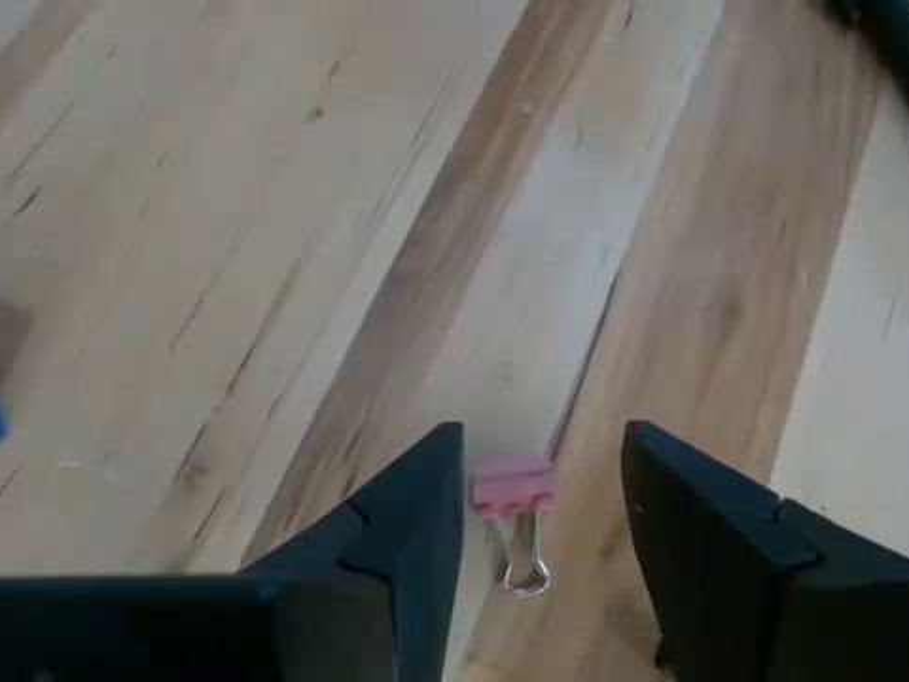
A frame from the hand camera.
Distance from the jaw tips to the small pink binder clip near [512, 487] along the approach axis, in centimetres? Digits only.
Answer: 0.5
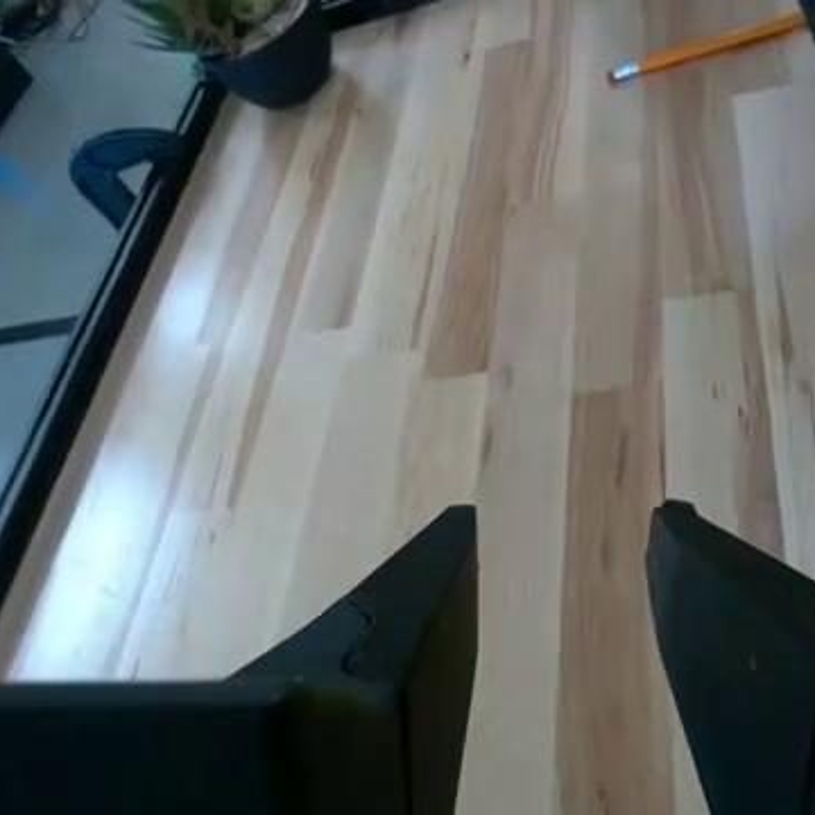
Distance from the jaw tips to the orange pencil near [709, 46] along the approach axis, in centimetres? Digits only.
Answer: 40.5
